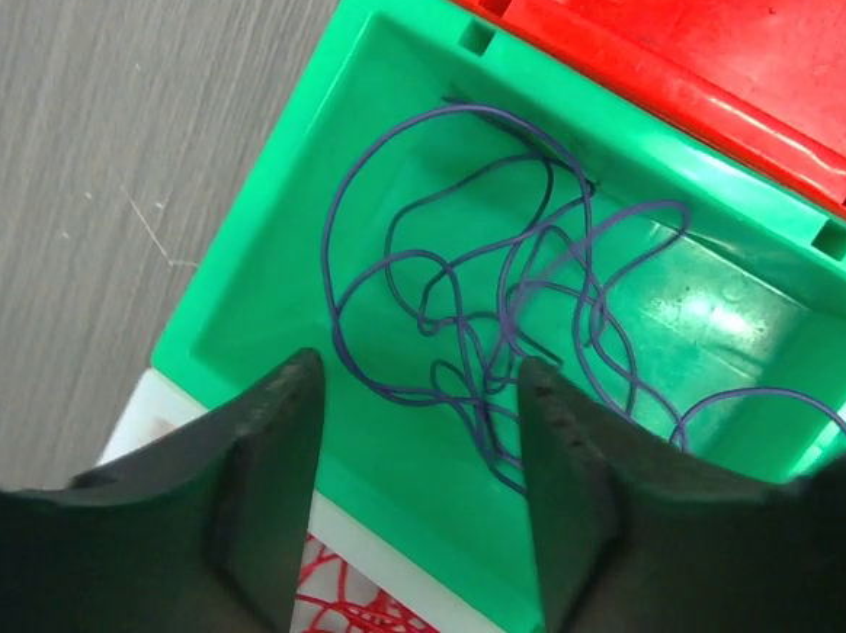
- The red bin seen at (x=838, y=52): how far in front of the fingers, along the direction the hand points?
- 9.8 cm from the fingertips.
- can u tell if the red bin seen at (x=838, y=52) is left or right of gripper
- My answer: right.
